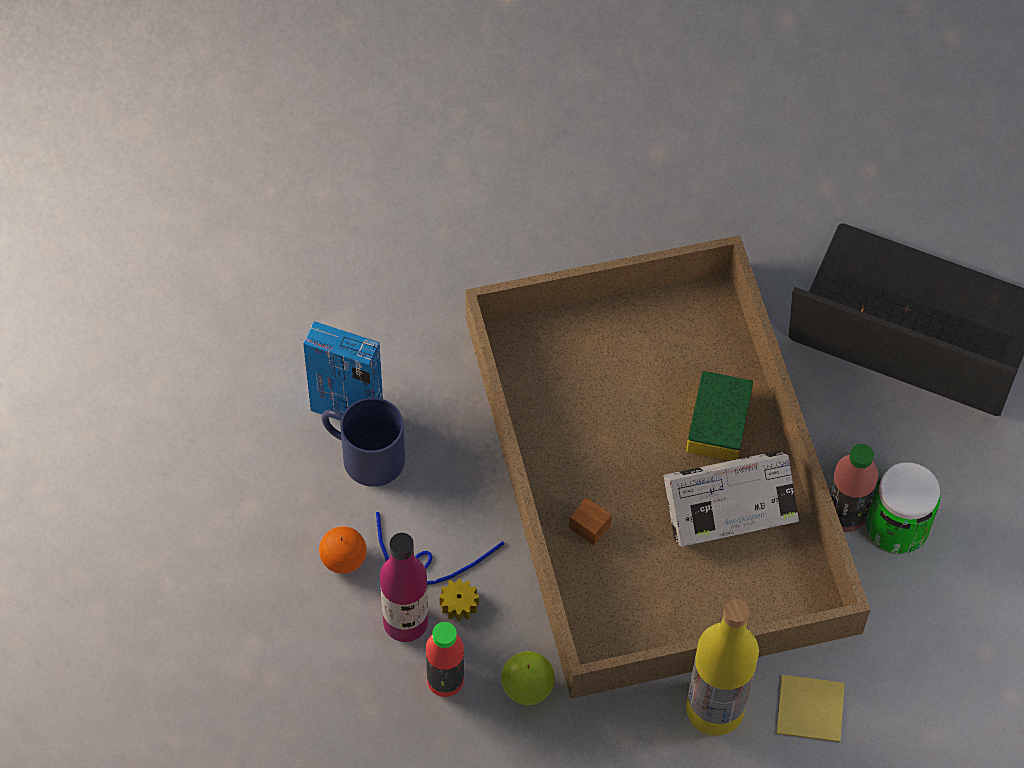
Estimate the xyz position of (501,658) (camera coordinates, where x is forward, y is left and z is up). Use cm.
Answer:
(325.8, 1.4, -36.1)

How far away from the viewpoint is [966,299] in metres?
3.536

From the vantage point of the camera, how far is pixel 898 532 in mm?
3286

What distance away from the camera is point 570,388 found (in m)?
3.463

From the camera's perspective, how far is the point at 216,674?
3.240 m

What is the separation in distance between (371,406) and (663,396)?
415 mm

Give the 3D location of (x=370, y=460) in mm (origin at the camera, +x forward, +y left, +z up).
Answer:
(3319, 190, -103)

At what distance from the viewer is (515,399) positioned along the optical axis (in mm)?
3452

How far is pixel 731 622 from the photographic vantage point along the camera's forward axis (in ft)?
9.726

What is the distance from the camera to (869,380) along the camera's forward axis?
3.480 metres

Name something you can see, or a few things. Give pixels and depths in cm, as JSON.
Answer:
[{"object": "gear", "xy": [459, 599], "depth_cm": 327.5}]

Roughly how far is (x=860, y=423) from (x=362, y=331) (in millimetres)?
711

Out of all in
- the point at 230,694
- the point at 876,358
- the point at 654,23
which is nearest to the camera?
the point at 230,694

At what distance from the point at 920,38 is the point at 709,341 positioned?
2.121 ft

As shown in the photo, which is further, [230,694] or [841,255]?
[841,255]

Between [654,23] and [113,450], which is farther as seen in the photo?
[654,23]

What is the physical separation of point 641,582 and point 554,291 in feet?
1.476

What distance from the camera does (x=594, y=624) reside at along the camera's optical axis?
10.765 feet
